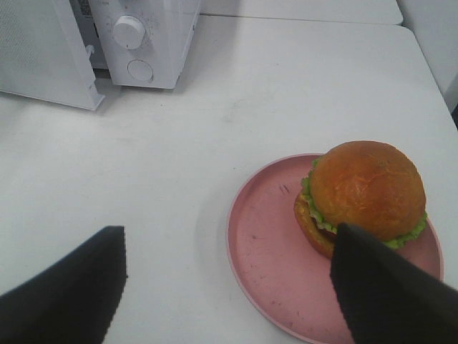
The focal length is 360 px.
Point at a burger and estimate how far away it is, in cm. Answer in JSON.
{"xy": [366, 190], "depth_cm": 31.1}
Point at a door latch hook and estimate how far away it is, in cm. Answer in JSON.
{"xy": [89, 50], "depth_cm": 48.1}
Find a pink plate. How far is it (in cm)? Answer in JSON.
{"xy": [264, 243], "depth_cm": 37.8}
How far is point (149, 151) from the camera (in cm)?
46.8
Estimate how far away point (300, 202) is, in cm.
37.9
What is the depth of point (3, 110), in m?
0.52
